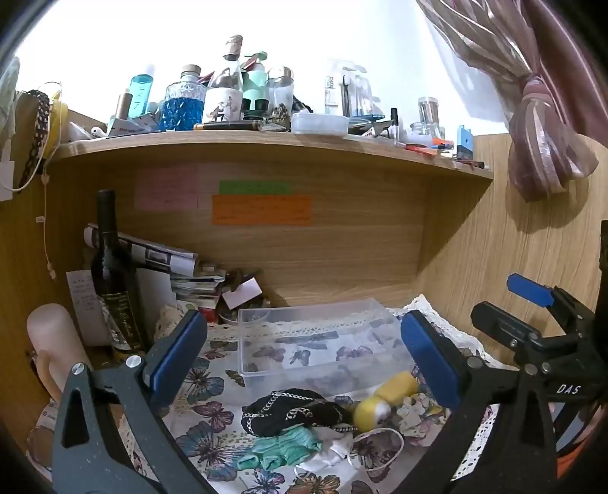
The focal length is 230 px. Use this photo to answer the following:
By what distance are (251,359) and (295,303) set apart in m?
0.208

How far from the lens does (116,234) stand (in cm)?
23.8

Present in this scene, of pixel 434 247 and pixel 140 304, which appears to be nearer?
pixel 140 304

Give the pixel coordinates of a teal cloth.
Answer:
(285, 450)

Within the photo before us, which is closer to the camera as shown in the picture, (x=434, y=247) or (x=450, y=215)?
(x=450, y=215)

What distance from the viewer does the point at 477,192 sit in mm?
396

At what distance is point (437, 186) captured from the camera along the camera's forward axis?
0.519 metres

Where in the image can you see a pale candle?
[53, 342]

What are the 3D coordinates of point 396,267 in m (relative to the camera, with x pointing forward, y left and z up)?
(0.593, -0.248, -0.057)

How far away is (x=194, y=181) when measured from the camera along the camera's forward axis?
42.0 centimetres

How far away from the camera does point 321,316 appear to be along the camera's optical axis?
0.438m

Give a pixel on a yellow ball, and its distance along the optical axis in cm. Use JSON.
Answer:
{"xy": [371, 414], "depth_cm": 20.4}

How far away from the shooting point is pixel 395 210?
550mm

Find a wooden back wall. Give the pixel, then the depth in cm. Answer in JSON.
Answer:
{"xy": [323, 247], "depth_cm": 52.6}

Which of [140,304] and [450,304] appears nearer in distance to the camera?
[140,304]

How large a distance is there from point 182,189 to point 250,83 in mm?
244

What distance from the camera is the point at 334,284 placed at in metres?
0.556

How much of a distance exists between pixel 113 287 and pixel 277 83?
388mm

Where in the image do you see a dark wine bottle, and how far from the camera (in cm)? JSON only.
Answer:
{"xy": [110, 281], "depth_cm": 22.1}

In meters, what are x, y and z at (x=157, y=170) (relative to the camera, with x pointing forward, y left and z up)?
(0.391, 0.298, 0.154)

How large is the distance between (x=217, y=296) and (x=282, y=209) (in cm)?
21.7

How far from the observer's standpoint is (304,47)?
41.3 centimetres

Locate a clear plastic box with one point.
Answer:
(342,365)
